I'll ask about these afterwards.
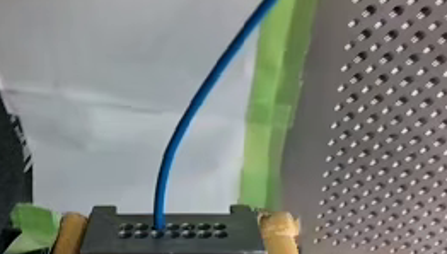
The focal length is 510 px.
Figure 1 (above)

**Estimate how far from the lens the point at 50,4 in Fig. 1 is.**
474 millimetres

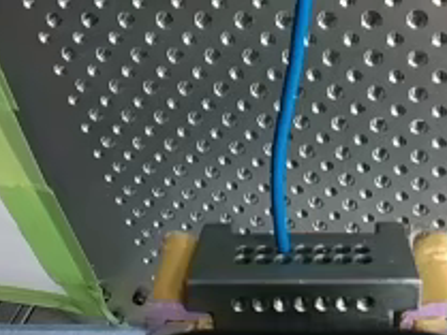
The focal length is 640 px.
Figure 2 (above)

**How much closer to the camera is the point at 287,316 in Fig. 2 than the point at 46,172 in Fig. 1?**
505 millimetres

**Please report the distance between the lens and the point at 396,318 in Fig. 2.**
109 millimetres

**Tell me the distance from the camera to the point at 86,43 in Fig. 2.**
340 millimetres

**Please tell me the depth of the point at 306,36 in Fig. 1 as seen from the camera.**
442 millimetres

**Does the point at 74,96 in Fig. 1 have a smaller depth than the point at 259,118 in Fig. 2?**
Nope

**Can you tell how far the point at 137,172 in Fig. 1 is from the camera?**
573 millimetres

